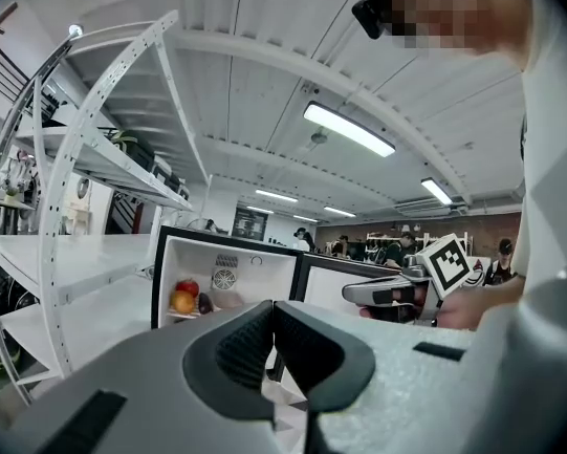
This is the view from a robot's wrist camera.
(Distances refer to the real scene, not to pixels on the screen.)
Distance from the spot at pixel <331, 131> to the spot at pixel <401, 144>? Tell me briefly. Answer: ~3.5 feet
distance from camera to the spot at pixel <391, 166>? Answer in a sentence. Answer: I'd estimate 8.2 feet.
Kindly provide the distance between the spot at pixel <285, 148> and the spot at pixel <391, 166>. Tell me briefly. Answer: Approximately 6.4 feet.
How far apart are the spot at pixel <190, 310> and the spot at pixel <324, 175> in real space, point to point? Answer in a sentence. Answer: It comes to 11.4 feet.
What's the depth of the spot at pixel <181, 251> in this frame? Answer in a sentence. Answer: I'd say 1.7 feet.
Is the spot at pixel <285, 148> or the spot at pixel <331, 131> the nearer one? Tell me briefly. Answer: Closer: the spot at pixel <331, 131>
